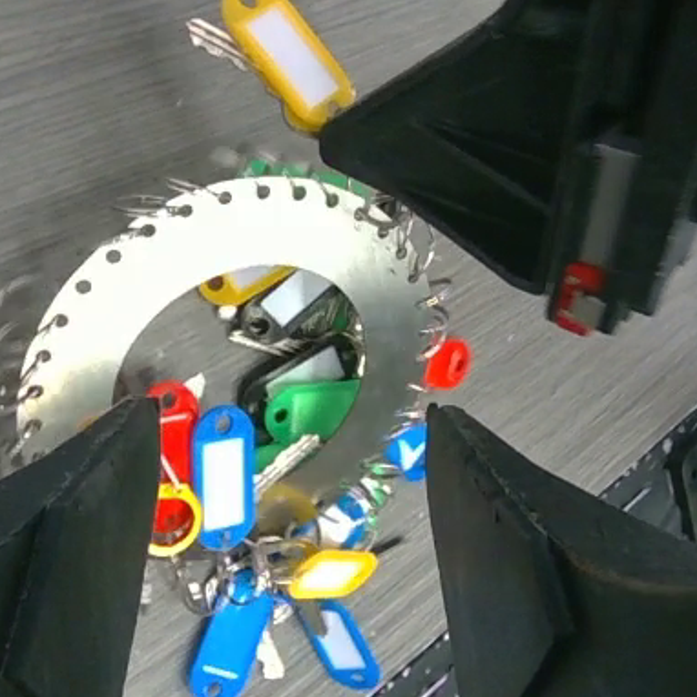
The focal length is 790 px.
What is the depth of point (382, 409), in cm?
28.4
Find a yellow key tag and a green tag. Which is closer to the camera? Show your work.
Yellow key tag: at (289, 57), depth ≈ 22.7 cm
Green tag: at (311, 405), depth ≈ 28.6 cm
Compare the depths: 22.7 < 28.6
Closer: yellow key tag
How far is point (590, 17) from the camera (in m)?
0.14
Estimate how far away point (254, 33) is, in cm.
22.3
